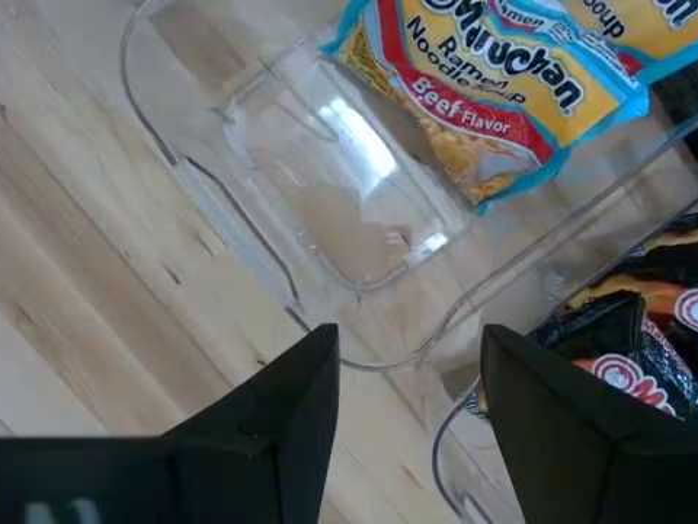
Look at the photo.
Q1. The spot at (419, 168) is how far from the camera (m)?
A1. 0.29 meters.

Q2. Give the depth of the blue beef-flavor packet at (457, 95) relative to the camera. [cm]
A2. 22 centimeters.

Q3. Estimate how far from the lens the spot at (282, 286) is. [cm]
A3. 29 centimeters.

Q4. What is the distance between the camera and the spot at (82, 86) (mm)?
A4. 277 millimeters.

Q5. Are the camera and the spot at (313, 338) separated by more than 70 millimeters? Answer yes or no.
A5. Yes.

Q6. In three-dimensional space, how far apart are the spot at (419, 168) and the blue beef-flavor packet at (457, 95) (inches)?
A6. 3 inches.

